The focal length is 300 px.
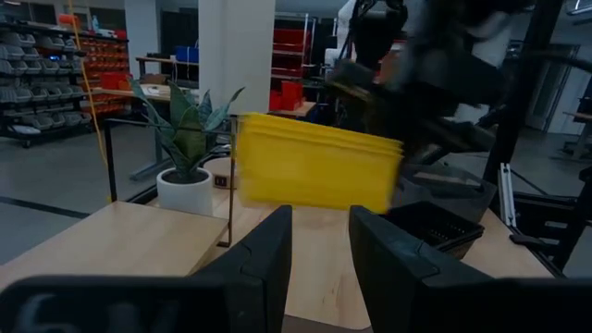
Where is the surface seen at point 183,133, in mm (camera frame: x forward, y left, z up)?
(500, 192, 60)

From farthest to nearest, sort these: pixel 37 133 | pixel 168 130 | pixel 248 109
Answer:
pixel 37 133 > pixel 248 109 > pixel 168 130

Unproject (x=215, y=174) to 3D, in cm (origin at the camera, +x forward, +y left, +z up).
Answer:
(72.3, 20.1, -1.1)

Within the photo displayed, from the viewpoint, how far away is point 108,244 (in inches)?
15.31

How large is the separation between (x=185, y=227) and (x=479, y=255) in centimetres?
53.4

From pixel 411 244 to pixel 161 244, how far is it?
1.297 feet

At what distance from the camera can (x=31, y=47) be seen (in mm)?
3272

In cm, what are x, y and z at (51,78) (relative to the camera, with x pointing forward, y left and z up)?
(345.2, 288.2, 106.8)

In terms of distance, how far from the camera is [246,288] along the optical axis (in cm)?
4.4

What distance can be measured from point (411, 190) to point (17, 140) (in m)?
4.376

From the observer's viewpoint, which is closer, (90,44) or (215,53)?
(215,53)

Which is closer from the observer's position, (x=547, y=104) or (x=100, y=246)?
(x=100, y=246)

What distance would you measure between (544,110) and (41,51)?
267.38 inches

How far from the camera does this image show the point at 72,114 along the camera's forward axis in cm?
367.5

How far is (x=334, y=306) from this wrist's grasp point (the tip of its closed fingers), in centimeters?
31.3

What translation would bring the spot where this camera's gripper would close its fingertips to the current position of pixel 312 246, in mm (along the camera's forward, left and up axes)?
(398, -13, -111)

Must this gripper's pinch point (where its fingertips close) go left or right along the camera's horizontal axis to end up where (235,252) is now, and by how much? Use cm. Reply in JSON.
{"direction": "left", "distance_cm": 2.5}

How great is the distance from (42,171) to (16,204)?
695mm

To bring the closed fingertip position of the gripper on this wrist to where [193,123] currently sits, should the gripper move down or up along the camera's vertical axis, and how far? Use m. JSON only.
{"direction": "up", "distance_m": 0.095}

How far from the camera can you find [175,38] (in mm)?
4352

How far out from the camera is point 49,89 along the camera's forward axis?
135.75 inches

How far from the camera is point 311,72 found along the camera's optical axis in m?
3.598

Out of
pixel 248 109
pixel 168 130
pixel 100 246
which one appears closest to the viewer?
pixel 100 246

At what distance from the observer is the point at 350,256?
1.615 ft

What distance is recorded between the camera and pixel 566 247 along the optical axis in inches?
30.90

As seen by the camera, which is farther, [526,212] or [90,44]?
[90,44]

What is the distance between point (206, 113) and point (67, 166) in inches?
118.40
